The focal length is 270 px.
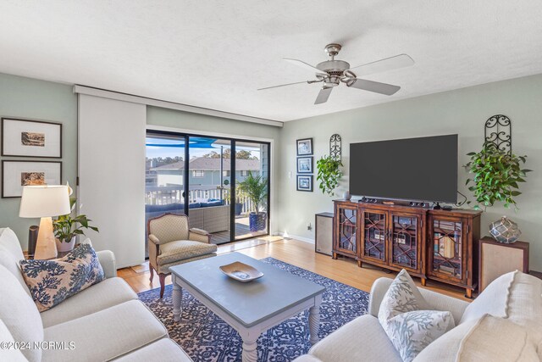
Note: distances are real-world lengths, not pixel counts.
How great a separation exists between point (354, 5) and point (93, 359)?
2483 mm

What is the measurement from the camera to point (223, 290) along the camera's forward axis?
2082 mm

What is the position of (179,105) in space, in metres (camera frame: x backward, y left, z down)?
(-4.16, 1.41, -1.16)

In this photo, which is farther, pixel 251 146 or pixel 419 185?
pixel 251 146

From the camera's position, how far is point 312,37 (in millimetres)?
2143

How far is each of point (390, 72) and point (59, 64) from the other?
11.1 ft

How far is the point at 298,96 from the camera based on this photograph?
12.2ft

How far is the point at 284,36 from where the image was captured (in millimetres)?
2127

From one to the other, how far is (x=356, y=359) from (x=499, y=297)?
0.70 metres

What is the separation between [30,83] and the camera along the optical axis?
123 inches

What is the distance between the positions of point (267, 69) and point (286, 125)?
2904 millimetres

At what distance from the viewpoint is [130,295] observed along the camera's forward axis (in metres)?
2.02

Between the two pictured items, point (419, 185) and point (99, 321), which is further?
point (419, 185)

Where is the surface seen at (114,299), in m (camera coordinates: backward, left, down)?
(-1.93, 1.11, 0.84)

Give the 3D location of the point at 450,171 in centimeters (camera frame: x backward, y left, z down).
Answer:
(-324, -214, -11)

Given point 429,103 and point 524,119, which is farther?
point 429,103

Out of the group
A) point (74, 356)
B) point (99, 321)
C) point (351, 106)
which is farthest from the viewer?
point (351, 106)

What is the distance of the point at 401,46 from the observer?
2.28 m

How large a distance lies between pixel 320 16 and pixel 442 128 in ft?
8.54

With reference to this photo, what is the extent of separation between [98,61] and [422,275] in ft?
14.0

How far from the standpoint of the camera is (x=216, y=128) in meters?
4.80

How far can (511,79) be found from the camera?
3053 millimetres

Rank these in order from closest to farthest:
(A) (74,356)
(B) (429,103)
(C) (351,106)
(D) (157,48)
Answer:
(A) (74,356) < (D) (157,48) < (B) (429,103) < (C) (351,106)
